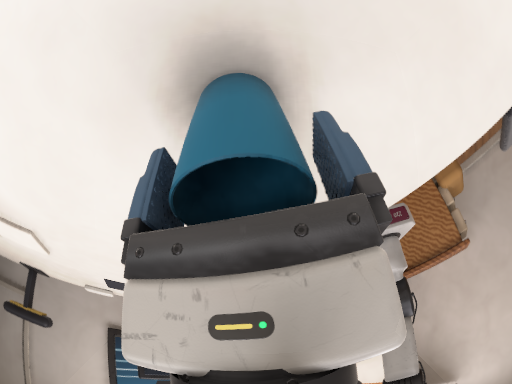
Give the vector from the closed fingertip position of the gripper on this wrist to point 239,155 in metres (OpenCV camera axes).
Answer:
(0.003, 0.014, -0.060)

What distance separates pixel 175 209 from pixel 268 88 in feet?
0.312

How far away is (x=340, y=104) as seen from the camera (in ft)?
0.499

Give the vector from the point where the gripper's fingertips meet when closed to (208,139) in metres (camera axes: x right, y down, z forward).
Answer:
(-0.010, 0.006, -0.051)

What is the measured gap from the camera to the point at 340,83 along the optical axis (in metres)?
0.136

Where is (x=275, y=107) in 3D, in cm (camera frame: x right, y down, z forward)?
(1.0, -4.5, 10.4)

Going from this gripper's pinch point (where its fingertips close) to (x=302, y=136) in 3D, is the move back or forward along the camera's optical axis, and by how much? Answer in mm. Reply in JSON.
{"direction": "forward", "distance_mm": 51}

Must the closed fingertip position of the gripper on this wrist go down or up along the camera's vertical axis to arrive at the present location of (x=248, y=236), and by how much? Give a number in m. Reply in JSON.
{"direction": "down", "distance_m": 0.041}

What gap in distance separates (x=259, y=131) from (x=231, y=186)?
0.226 feet

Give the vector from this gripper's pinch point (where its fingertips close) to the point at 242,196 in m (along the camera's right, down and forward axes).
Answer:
(0.000, 0.030, 0.011)

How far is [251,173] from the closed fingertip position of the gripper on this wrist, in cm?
2.5

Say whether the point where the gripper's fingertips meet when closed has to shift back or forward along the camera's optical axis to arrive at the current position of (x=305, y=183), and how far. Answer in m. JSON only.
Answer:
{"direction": "back", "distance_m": 0.024}

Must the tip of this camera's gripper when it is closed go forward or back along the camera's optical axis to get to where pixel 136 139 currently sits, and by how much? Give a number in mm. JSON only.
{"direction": "forward", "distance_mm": 31}

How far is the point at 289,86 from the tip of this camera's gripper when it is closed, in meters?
0.062

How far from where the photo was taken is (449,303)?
4.040 feet

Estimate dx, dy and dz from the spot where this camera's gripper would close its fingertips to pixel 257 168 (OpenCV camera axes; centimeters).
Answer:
(1.0, 0.9, 2.1)

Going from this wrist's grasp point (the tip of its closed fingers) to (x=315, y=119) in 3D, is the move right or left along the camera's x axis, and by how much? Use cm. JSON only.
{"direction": "right", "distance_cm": 4.2}

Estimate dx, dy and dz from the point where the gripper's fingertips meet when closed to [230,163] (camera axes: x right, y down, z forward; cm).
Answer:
(-1.0, 0.5, 2.5)

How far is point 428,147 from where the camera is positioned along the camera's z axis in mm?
199

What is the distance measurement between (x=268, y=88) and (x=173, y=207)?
0.095 m
